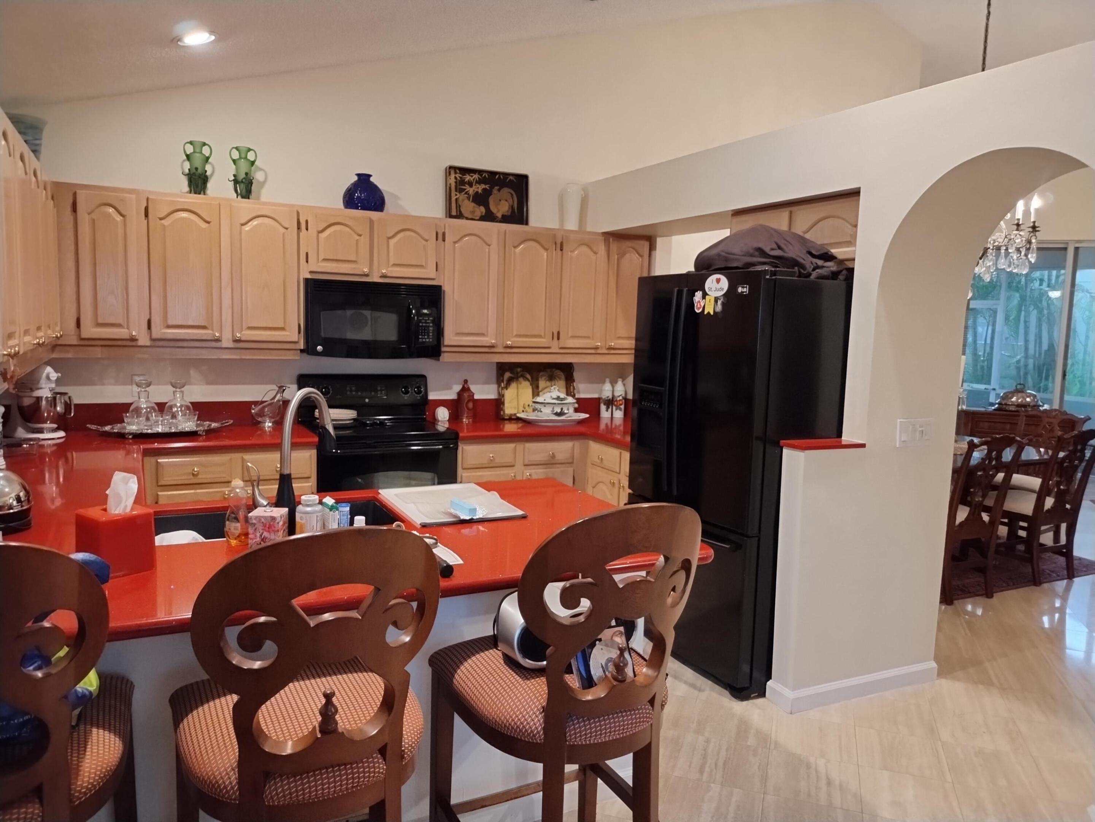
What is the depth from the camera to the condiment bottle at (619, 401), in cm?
541.4
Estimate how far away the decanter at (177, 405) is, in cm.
418.7
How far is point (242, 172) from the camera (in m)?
4.082
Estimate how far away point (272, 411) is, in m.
4.298
